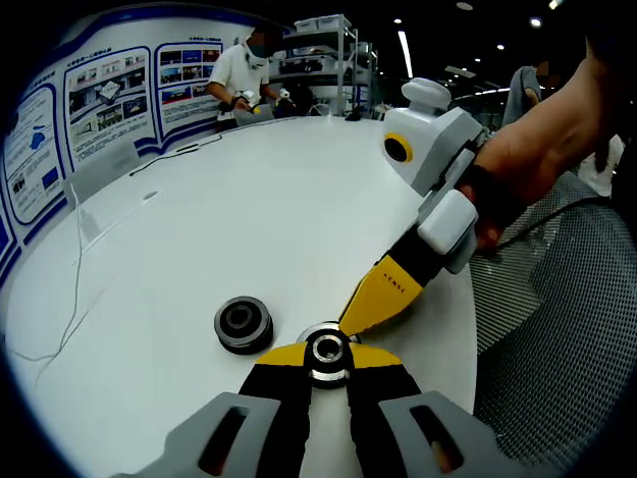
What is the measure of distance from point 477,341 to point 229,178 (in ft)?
1.572

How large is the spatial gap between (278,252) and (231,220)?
0.332 ft

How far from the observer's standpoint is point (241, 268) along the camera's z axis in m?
0.206

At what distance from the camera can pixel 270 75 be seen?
81.58 inches

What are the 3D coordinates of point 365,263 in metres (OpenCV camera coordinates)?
(0.047, 0.024, 0.211)

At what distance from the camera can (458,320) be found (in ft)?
0.486

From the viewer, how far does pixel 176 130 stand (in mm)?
1791

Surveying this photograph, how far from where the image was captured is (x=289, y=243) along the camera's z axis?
238 millimetres

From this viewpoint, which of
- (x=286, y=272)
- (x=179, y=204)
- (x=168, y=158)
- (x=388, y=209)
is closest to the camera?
(x=286, y=272)

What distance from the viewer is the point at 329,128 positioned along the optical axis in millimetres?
956

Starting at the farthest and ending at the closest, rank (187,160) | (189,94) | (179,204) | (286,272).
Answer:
(189,94) > (187,160) > (179,204) > (286,272)

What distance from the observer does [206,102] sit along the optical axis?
197.0 cm

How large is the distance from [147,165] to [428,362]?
1078mm

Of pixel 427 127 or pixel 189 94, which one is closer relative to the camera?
pixel 427 127

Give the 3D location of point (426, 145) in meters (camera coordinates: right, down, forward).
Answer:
(0.075, -0.066, 0.127)

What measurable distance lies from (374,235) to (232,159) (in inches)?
18.87

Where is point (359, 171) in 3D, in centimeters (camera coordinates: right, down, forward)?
(8.4, -14.1, 43.0)

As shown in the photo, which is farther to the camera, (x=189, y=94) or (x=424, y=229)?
(x=189, y=94)

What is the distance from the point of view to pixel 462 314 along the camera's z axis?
0.152m

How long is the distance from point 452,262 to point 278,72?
112.97 inches

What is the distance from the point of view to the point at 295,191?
1.145ft

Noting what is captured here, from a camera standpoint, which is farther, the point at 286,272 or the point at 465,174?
the point at 286,272
